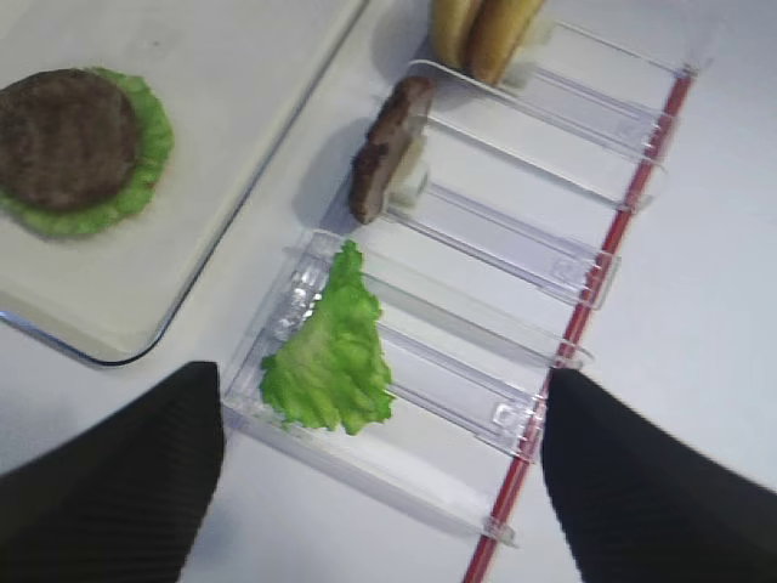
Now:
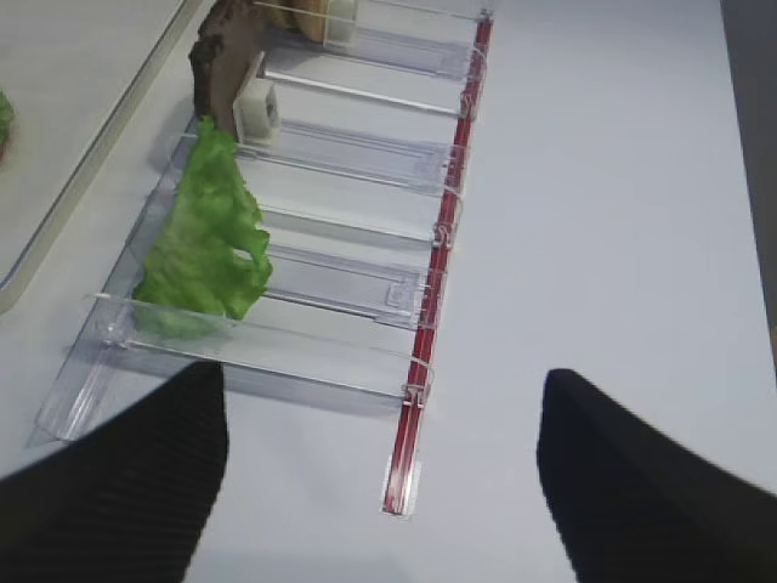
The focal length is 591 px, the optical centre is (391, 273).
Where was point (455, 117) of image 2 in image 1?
[615, 207]
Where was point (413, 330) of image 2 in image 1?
[510, 456]
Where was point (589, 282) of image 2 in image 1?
[704, 446]
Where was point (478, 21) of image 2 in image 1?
[677, 77]
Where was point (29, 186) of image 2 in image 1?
[183, 216]
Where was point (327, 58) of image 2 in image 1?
[493, 102]
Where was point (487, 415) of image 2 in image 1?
[560, 564]
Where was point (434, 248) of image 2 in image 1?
[552, 368]
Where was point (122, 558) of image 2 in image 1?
on the gripper
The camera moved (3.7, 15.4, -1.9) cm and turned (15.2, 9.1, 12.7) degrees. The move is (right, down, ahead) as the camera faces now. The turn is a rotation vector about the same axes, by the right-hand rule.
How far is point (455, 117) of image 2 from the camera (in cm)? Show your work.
Match in image 1: (615, 207)
Lens distortion: small
With the camera's turn undone = (615, 207) rotated by (-15.2, -9.1, -12.7) degrees = (511, 328)
Parallax in y = 328 - 117 = 211 px
Pixels from centre = 328 - 273 = 55 px
Depth = (focal length · move down - pixels from centre · move ahead) / parallax = (591 · 15.4 - 55 · (-1.9)) / 211 = (9101.4 - (-104.5)) / 211 = 9205.9 / 211 = 43.6 cm
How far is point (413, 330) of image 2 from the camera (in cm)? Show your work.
Match in image 1: (510, 456)
Lens distortion: small
With the camera's turn undone = (510, 456) rotated by (-15.2, -9.1, -12.7) degrees = (482, 614)
Parallax in y = 614 - 330 = 284 px
Pixels from centre = 614 - 273 = 341 px
Depth = (focal length · move down - pixels from centre · move ahead) / parallax = (591 · 15.4 - 341 · (-1.9)) / 284 = (9101.4 - (-647.9)) / 284 = 9749.3 / 284 = 34.3 cm
